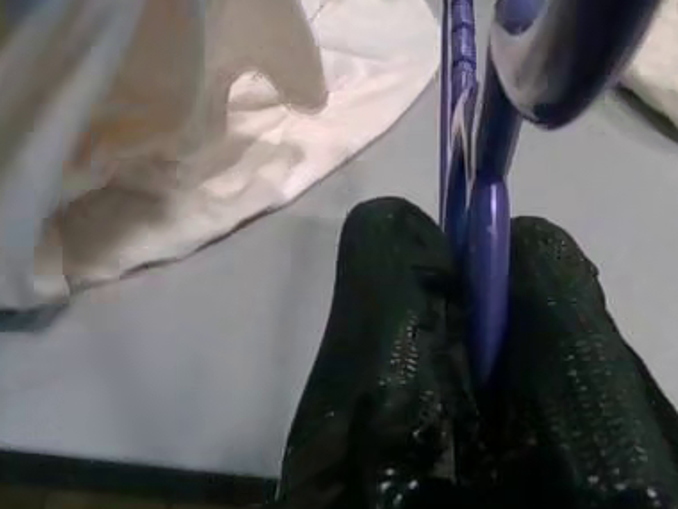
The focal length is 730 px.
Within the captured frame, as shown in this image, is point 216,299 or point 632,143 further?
point 632,143

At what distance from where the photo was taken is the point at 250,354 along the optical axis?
0.26 m

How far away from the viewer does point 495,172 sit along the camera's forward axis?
0.08 meters

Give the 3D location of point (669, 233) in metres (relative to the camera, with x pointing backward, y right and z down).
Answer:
(-0.325, 0.156, -0.010)

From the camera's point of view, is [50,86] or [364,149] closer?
[50,86]

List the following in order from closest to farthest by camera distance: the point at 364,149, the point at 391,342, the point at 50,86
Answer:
1. the point at 391,342
2. the point at 50,86
3. the point at 364,149

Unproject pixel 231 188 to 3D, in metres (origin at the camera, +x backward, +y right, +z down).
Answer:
(-0.328, -0.047, -0.030)

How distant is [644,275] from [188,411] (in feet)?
0.63

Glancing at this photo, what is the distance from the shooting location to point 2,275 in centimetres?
24.0

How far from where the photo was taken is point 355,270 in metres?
0.07

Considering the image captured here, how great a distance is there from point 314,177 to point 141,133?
12.9 centimetres

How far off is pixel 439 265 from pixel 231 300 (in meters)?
0.21

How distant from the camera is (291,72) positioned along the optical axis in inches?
10.36

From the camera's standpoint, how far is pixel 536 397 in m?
0.06

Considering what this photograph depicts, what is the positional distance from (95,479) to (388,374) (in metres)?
0.18

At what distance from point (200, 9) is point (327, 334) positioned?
143 mm

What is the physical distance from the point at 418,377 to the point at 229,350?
0.664 feet

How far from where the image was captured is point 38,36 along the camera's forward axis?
0.18 m

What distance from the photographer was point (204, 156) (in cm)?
34.1

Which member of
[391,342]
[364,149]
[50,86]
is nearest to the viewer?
[391,342]

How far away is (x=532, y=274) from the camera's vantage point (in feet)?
0.24

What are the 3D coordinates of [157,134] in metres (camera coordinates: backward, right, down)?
(-0.238, -0.058, -0.039)
